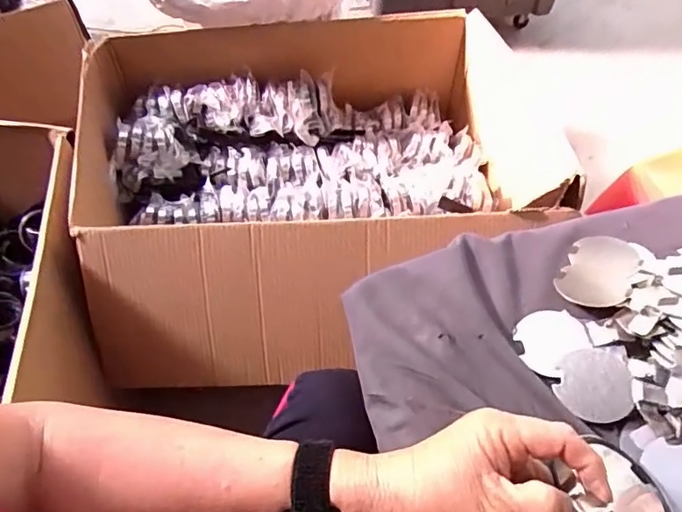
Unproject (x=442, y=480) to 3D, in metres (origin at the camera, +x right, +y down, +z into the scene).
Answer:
(0.055, 0.122, 0.288)

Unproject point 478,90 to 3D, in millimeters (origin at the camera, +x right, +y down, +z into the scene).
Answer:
(268, -323, 1028)

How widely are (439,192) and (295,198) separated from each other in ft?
0.814

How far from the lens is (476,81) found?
102.3 cm

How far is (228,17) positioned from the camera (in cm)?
91.2

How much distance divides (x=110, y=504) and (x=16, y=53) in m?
0.987

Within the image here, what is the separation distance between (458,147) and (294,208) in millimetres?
343

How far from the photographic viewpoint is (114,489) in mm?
302

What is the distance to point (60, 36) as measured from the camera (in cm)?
102.0

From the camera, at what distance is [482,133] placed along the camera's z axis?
1.012 metres

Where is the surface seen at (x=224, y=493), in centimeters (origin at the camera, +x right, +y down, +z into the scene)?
(-6.7, 13.6, 30.2)

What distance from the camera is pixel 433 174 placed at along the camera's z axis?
94.3 cm

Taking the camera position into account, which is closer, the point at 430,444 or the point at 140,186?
the point at 430,444

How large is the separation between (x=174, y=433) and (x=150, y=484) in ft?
0.101

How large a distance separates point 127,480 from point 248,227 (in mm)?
382

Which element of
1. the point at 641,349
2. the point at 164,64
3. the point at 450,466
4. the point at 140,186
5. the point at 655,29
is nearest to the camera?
the point at 450,466

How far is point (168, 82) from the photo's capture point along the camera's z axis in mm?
1029

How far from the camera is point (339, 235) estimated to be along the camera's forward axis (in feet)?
2.147

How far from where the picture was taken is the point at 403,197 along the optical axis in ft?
2.976

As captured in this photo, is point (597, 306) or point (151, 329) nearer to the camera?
point (597, 306)

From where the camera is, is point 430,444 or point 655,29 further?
point 655,29

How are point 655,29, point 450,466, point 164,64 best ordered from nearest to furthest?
point 450,466 → point 164,64 → point 655,29

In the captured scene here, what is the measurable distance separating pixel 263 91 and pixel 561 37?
1161mm
